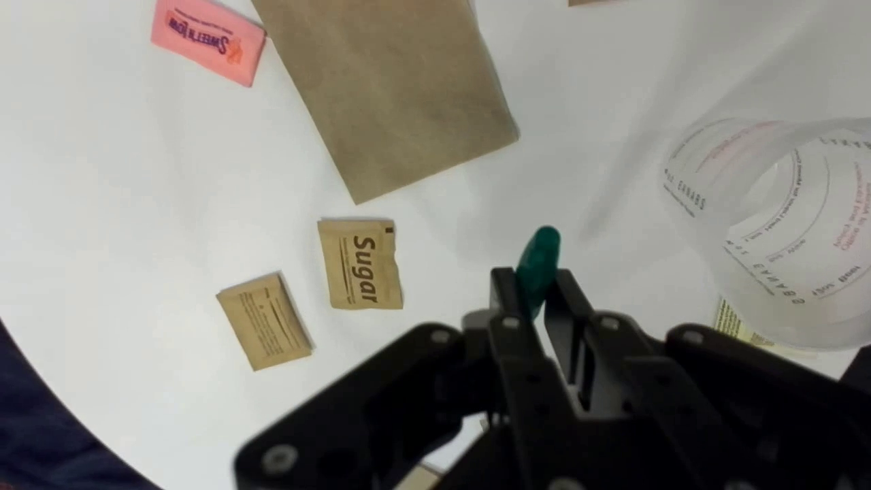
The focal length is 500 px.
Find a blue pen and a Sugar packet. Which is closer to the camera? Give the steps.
Blue pen: at (542, 247), depth ≈ 16.0 cm
Sugar packet: at (360, 263), depth ≈ 31.8 cm
Compare the depths: 16.0 < 31.8
Answer: blue pen
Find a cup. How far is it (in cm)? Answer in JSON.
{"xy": [710, 224], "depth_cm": 21.0}
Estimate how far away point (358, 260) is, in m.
0.317
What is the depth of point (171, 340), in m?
0.355
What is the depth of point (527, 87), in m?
0.279
